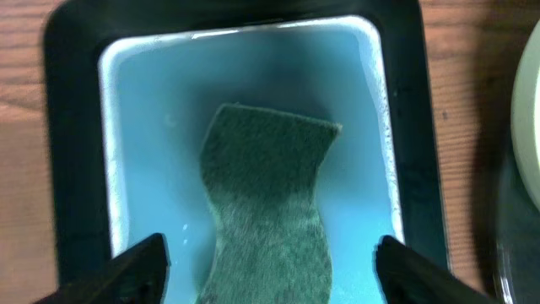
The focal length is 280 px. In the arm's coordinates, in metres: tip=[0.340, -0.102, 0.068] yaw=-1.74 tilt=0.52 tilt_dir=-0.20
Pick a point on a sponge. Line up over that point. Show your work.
Sponge: at (266, 194)
Spot straight below the gripper: (267, 215)
Offset right in the picture ~ -0.001 m
Offset up in the picture ~ 0.013 m
Picture right, in the arm's axes = (cos(yaw), sin(yaw)) = (cos(-1.74), sin(-1.74)) = (-0.168, -0.986)
Picture up, in the arm's axes = (-sin(yaw), cos(yaw)) = (0.986, -0.168)
Move = offset right * picture right + offset up * picture up = -0.001 * (-0.168, -0.986) + 0.013 * (0.986, -0.168) = (0.013, -0.001) m
Target = tip + move = (0.340, -0.102) + (0.013, -0.001) = (0.353, -0.103) m
Length of the move = sqrt(0.013**2 + (-0.001)**2) = 0.013 m
Lined up before the move (within 0.02 m)? 0.013 < 0.02, so yes
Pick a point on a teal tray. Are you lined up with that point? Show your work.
Teal tray: at (144, 152)
Spot straight below the gripper: (267, 215)
Offset right in the picture ~ -0.079 m
Offset up in the picture ~ 0.038 m
Picture right, in the arm's axes = (cos(yaw), sin(yaw)) = (cos(-1.74), sin(-1.74)) = (-0.168, -0.986)
Picture up, in the arm's axes = (-sin(yaw), cos(yaw)) = (0.986, -0.168)
Move = offset right * picture right + offset up * picture up = -0.079 * (-0.168, -0.986) + 0.038 * (0.986, -0.168) = (0.051, 0.072) m
Target = tip + move = (0.340, -0.102) + (0.051, 0.072) = (0.391, -0.030) m
Length of the move = sqrt(0.051**2 + 0.072**2) = 0.088 m
Lined up (within 0.02 m)? 0.088 >= 0.02, so no
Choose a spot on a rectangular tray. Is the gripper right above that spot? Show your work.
Rectangular tray: at (152, 127)
Spot straight below the gripper: (267, 215)
Offset right in the picture ~ -0.074 m
Offset up in the picture ~ 0.054 m
Picture right, in the arm's axes = (cos(yaw), sin(yaw)) = (cos(-1.74), sin(-1.74)) = (-0.168, -0.986)
Picture up, in the arm's axes = (-sin(yaw), cos(yaw)) = (0.986, -0.168)
Move = offset right * picture right + offset up * picture up = -0.074 * (-0.168, -0.986) + 0.054 * (0.986, -0.168) = (0.066, 0.064) m
Target = tip + move = (0.340, -0.102) + (0.066, 0.064) = (0.406, -0.038) m
Length of the move = sqrt(0.066**2 + 0.064**2) = 0.092 m
Lined up (within 0.02 m)? 0.092 >= 0.02, so no
